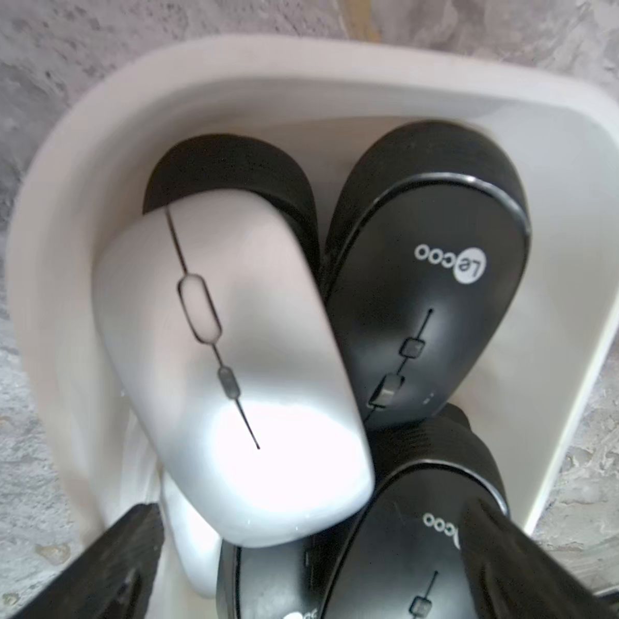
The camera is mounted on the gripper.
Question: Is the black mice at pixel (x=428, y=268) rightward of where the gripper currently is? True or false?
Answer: True

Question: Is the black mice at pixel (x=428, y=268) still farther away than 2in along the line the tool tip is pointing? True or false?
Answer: False

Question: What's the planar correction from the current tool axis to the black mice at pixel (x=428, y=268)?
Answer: Right by 1.2in, then up by 2.2in

